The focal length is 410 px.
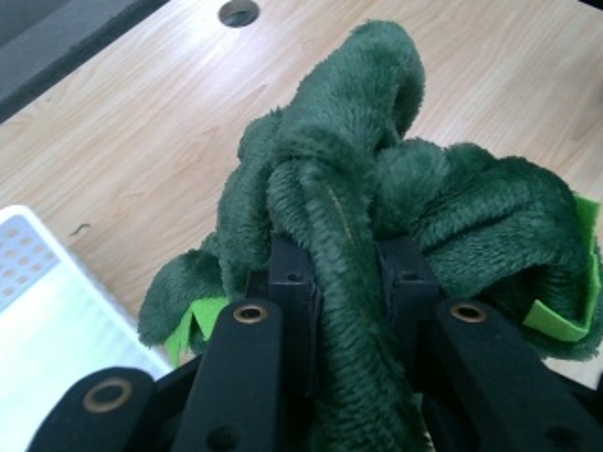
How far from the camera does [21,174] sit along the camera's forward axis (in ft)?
1.309

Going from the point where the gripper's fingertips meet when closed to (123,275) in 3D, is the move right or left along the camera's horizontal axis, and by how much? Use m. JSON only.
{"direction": "left", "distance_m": 0.162}

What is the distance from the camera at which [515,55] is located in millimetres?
432

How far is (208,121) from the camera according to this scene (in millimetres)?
414

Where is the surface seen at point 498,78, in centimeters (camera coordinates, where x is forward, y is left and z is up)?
(42.0, -20.2, 15.2)

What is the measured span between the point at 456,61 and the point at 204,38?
279mm

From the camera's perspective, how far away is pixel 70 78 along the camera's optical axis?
17.62 inches

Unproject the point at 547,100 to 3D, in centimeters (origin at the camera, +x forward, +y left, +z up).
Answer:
(40.6, -24.3, 12.4)

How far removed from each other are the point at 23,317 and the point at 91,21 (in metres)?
1.340

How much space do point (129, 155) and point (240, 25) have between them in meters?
0.201

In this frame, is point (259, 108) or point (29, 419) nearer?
point (29, 419)

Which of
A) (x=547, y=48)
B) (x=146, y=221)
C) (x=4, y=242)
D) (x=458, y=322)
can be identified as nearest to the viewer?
(x=458, y=322)

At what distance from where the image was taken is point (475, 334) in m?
0.065

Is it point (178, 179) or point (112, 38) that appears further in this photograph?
point (112, 38)

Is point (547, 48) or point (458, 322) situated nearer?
point (458, 322)

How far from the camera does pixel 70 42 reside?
130.3 cm

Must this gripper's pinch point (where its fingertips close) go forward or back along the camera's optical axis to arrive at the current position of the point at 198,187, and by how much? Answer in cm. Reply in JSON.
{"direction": "forward", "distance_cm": 26.9}

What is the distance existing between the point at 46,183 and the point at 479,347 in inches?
17.13

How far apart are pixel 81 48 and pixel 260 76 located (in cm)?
115.9

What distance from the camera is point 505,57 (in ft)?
1.413

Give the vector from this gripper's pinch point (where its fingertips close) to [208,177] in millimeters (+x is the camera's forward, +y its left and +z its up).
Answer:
(273, 96, 53)

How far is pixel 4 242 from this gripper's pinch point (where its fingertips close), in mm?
301

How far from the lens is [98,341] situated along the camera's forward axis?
326mm

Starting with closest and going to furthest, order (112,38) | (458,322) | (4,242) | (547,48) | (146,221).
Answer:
(458,322)
(4,242)
(146,221)
(547,48)
(112,38)

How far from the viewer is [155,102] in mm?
428

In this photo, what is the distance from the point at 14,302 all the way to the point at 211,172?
203mm

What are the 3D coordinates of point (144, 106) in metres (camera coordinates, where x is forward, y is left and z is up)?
(0.426, 0.166, 0.126)
